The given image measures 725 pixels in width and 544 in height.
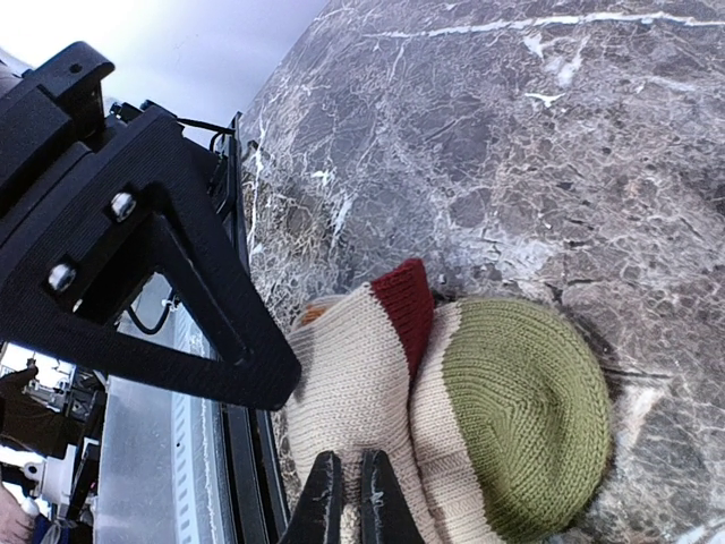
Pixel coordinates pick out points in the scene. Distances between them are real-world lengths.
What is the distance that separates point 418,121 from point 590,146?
9.2 centimetres

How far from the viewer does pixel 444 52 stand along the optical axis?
0.595 ft

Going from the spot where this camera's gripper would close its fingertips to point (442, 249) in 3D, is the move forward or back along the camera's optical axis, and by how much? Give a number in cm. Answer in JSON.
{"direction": "forward", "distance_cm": 3.9}

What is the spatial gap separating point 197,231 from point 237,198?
0.908ft

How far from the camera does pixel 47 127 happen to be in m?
0.063

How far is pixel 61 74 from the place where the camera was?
65 mm

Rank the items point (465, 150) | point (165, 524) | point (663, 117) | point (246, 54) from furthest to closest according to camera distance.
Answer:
point (246, 54) → point (165, 524) → point (465, 150) → point (663, 117)

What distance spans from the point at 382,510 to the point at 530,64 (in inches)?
6.31

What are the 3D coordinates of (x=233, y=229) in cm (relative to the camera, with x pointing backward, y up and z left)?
(-32.3, 3.7, 10.3)

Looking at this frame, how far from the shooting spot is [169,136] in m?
0.084

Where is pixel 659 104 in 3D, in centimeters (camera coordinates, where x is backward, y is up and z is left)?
(-8.3, 5.0, -9.1)

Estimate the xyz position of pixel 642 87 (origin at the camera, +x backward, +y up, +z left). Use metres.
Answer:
(-0.089, 0.058, -0.091)

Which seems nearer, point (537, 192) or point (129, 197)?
point (129, 197)

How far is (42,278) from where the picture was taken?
0.207ft

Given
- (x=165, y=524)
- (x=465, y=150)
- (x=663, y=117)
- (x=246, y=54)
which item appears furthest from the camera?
(x=246, y=54)

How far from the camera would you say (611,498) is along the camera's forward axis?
0.205ft

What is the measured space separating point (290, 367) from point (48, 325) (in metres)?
0.063

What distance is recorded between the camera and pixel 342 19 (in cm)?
36.0

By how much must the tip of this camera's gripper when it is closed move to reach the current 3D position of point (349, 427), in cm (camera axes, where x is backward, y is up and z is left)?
(0.0, 1.2, 0.1)

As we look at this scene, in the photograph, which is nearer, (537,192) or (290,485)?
(537,192)

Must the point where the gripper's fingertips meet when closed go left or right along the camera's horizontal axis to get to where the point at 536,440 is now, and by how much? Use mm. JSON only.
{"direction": "right", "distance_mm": 41}

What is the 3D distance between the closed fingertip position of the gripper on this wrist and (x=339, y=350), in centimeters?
3.3

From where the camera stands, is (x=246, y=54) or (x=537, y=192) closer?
(x=537, y=192)

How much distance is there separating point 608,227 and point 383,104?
15.5 cm

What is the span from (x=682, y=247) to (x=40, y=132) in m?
0.150

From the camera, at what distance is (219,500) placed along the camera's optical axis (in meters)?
0.177

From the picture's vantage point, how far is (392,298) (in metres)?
0.106
